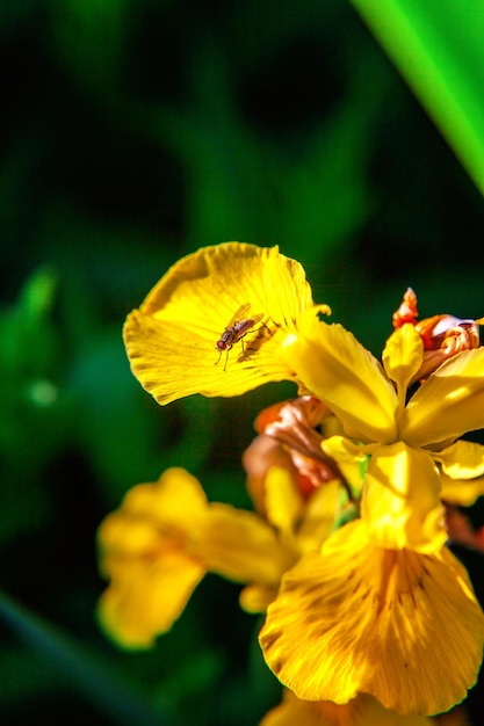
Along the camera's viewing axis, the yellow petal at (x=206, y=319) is 9.3 inches out.
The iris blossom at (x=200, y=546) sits 12.0 inches from the camera.
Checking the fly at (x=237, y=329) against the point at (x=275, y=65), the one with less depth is the fly at (x=237, y=329).
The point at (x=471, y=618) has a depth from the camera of 8.9 inches.
